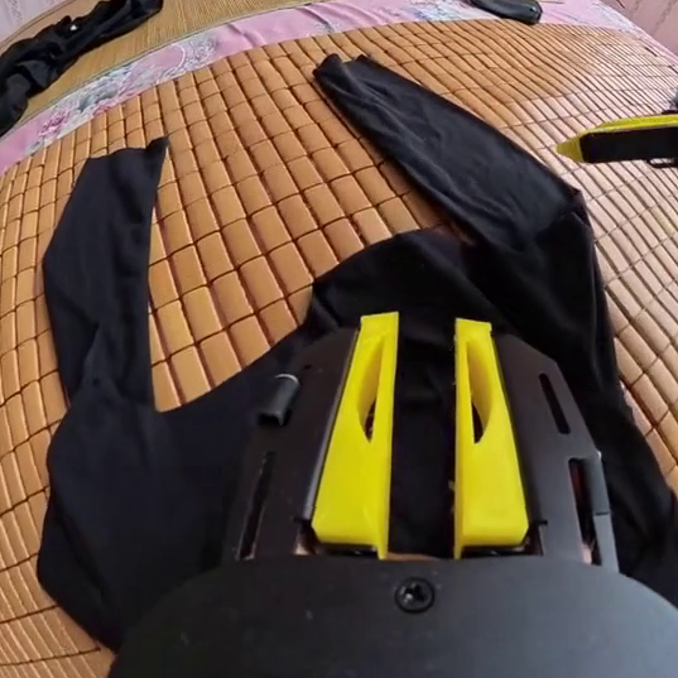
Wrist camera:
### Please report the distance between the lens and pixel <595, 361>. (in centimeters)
22.0

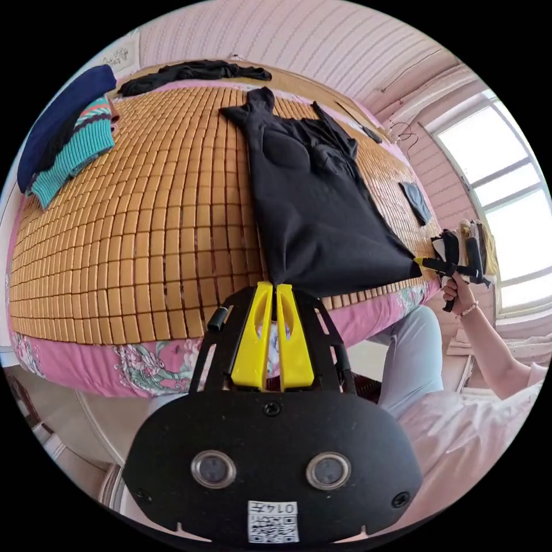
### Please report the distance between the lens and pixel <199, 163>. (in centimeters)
26.2

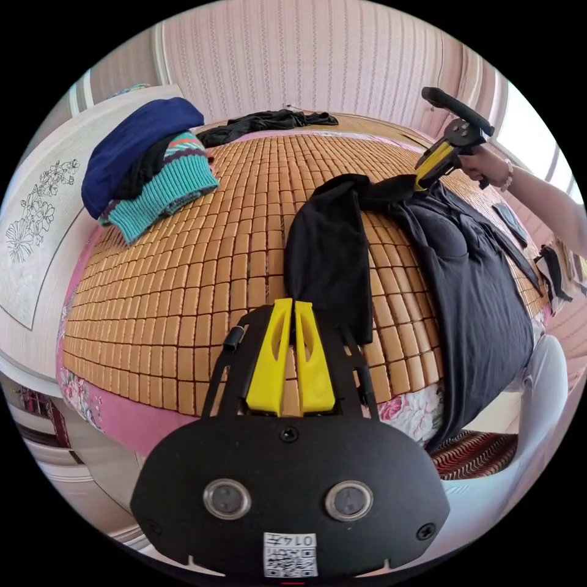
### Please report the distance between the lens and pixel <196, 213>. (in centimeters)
31.8

